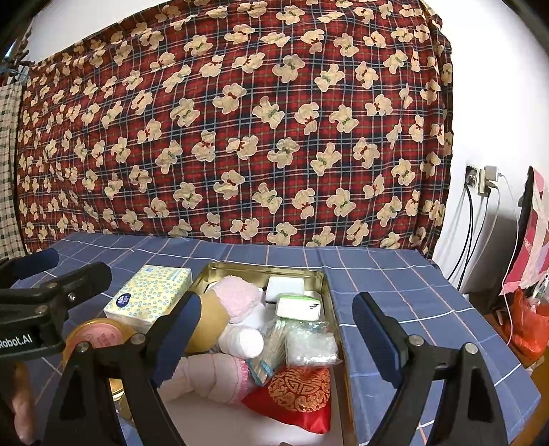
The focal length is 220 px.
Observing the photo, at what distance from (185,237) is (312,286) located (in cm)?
37.8

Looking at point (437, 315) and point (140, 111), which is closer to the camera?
point (437, 315)

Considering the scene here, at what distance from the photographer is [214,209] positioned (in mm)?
530

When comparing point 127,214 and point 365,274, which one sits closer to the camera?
point 365,274

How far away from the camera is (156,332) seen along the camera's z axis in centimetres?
7.1

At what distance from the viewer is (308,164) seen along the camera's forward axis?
50.6 centimetres

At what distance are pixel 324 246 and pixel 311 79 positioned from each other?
430 mm

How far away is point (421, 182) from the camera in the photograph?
510 mm

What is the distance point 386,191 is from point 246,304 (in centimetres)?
45.0

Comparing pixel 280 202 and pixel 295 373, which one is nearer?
pixel 295 373

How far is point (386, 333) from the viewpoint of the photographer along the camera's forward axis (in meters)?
0.072

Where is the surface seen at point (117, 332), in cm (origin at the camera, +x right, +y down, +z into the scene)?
(-17.6, 11.8, 17.3)

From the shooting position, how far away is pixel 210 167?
1.606ft

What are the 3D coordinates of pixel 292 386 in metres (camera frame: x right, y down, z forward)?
(0.016, 0.145, 0.154)

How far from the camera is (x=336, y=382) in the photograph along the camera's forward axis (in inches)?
6.59

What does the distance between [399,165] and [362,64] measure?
0.940ft

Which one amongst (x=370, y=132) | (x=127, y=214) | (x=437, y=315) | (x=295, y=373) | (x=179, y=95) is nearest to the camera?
(x=295, y=373)

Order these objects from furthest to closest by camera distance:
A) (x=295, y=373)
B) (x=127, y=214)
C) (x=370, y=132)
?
(x=127, y=214) > (x=370, y=132) > (x=295, y=373)

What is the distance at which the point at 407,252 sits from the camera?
1.762 feet

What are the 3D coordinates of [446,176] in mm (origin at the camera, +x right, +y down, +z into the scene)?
(482, -140, 462)

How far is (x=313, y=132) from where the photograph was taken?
47.7 cm

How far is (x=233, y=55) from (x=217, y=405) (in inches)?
24.89

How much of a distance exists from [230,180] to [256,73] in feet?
0.867
